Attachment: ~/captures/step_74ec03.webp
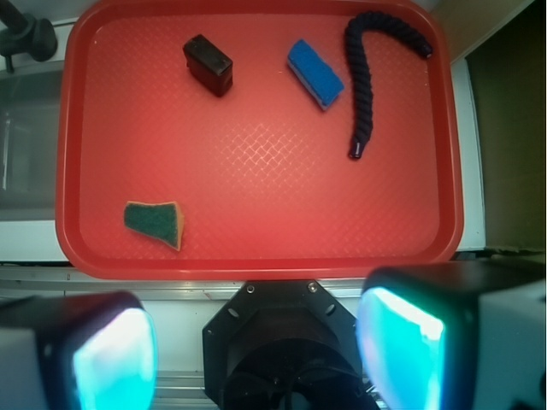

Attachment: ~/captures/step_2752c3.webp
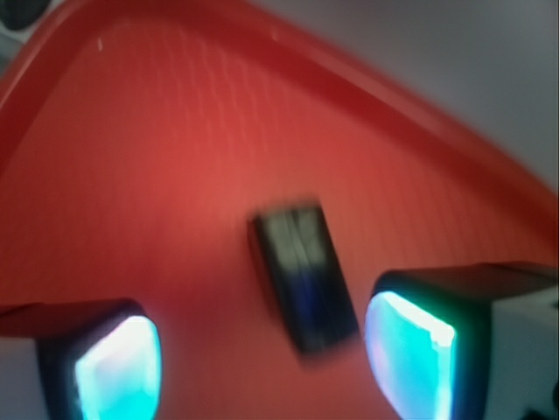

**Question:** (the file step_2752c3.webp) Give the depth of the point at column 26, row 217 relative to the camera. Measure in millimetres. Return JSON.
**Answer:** {"answer_mm": 125}

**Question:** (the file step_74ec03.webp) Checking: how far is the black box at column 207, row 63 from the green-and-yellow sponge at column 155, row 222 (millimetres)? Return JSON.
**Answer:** {"answer_mm": 155}

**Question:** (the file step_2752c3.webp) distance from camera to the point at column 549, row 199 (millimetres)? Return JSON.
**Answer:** {"answer_mm": 142}

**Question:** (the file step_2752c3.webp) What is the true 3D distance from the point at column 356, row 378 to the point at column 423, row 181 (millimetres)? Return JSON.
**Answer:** {"answer_mm": 98}

